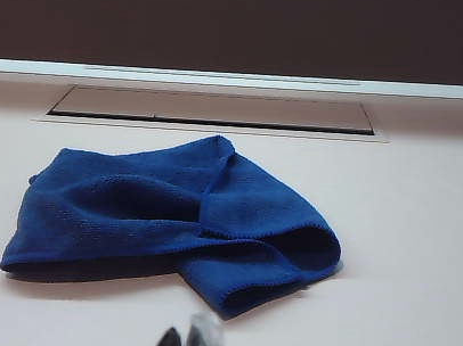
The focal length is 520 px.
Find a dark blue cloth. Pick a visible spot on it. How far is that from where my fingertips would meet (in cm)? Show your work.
Where the fingertips would meet: pixel (186, 337), depth ≈ 9.6 cm
Dark blue cloth: pixel (194, 208), depth ≈ 37.7 cm
Forward = object depth - fingertip depth = 37.7 - 9.6 = 28.1 cm
Right of the fingertips ≈ -2.0 cm
Down from the fingertips ≈ 1.6 cm
Straight-line distance = sqrt(forward^2 + right^2 + down^2) = sqrt(28.1^2 + (-2.0)^2 + 1.6^2) = 28.2 cm
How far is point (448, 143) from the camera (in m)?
0.567
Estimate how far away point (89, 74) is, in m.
0.715
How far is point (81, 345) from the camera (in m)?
0.298
